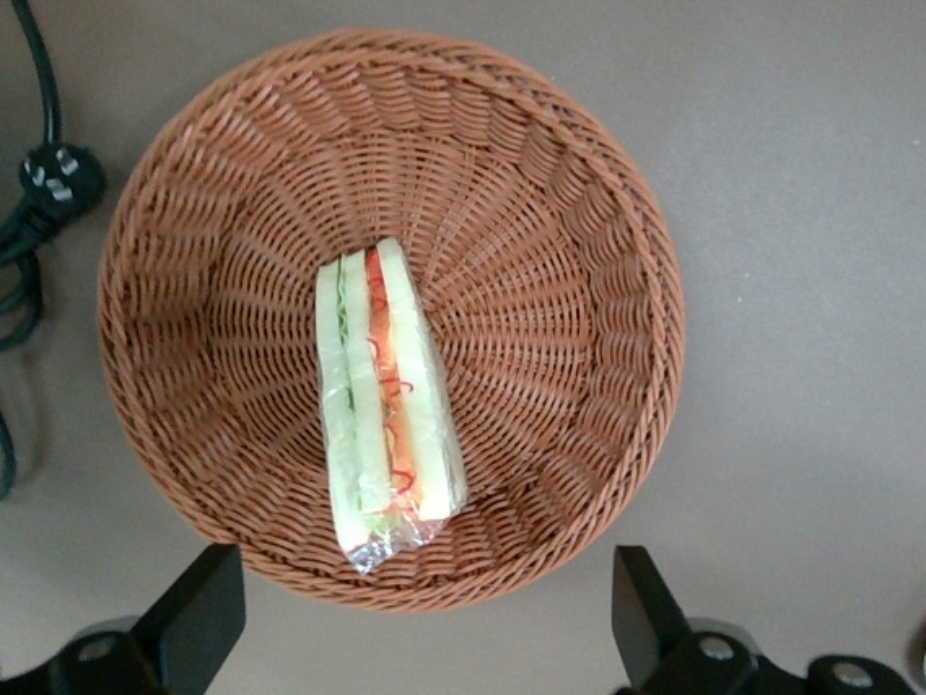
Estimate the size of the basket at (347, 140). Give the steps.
Physical size ≈ 28.8 cm
Opposite edges: (100, 320), (682, 320)
Apparent size = 682 - 100 = 582 px
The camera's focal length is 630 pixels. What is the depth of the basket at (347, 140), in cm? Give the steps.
Distance from the camera = focal length × physical size / apparent size = 630 × 28.8 / 582 = 31.2 cm
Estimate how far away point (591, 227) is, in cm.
32.0
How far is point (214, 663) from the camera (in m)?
0.134
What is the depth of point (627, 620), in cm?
13.2
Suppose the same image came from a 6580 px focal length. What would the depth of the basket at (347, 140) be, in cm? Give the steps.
Distance from the camera = focal length × physical size / apparent size = 6580 × 28.8 / 582 = 325.6 cm
